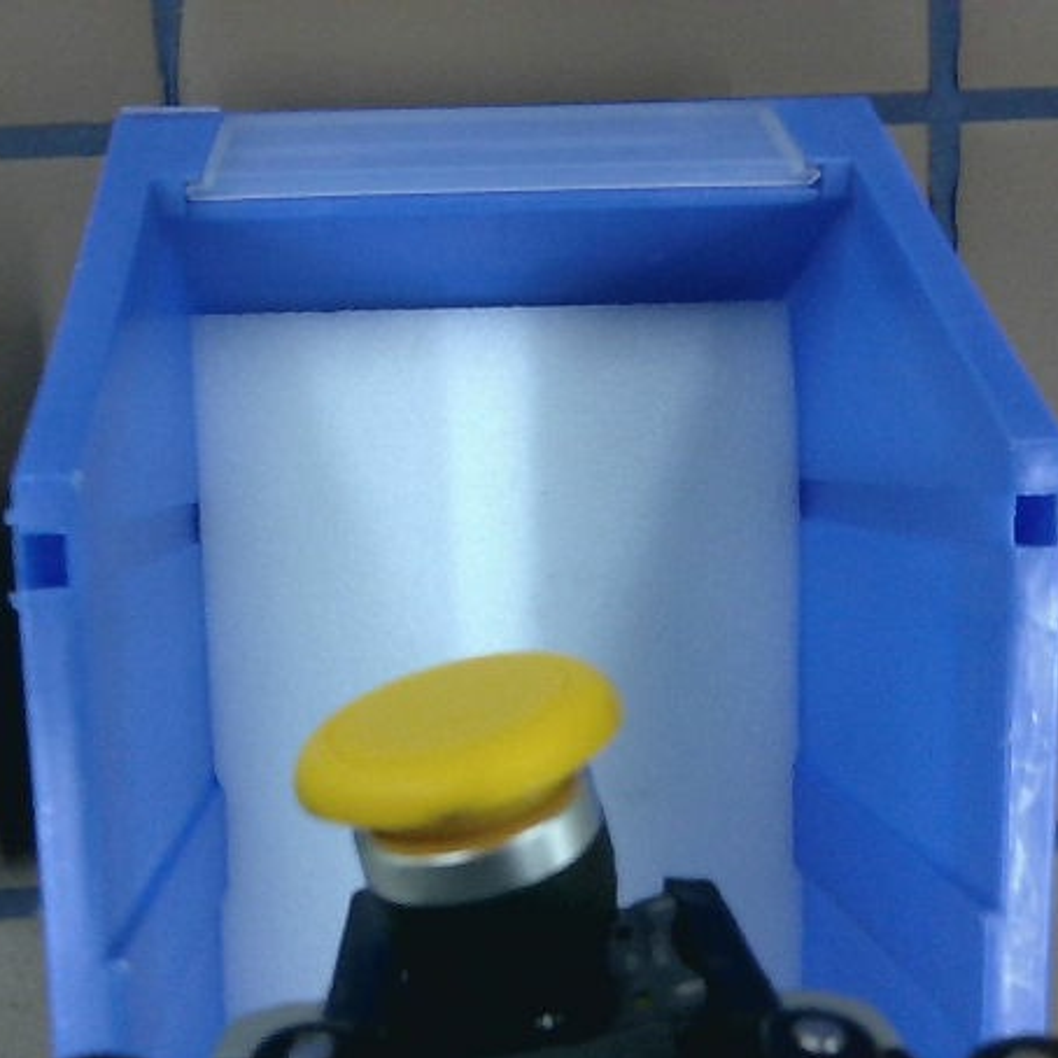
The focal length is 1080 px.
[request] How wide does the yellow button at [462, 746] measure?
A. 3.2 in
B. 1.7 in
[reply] B.
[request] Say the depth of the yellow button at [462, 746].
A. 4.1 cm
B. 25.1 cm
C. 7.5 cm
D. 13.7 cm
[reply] D.
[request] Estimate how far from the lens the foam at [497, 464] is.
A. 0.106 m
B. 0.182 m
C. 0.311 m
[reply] C.
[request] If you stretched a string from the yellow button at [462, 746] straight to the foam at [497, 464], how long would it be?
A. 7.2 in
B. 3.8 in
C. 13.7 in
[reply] A.
